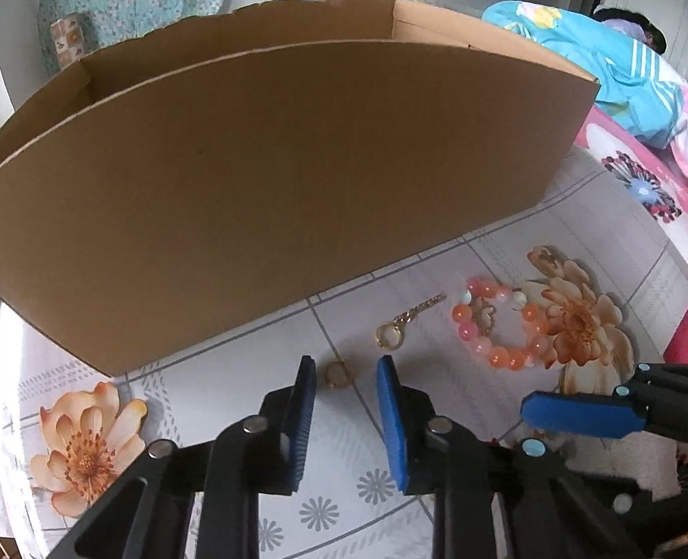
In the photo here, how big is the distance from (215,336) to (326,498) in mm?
86

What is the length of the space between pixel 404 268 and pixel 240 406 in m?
0.10

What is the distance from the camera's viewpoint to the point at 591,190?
0.21 meters

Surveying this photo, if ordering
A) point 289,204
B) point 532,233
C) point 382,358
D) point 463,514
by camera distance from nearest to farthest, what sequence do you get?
point 463,514 → point 289,204 → point 382,358 → point 532,233

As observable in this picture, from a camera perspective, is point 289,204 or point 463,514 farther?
point 289,204

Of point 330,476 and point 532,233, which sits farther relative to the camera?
point 532,233

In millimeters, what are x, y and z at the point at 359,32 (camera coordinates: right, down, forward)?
(15, -241, 232)

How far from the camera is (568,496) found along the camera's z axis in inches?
1.74

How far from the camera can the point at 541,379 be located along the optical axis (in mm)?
128

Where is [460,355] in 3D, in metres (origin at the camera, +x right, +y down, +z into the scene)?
(0.054, 0.035, 0.135)

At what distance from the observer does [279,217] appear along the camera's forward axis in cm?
9.5

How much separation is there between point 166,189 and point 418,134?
3.00 inches

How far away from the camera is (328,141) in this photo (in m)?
0.08

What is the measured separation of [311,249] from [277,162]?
1.75 inches

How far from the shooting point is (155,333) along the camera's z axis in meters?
0.11

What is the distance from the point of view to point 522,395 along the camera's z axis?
0.12m

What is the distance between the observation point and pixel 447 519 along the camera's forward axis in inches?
1.79
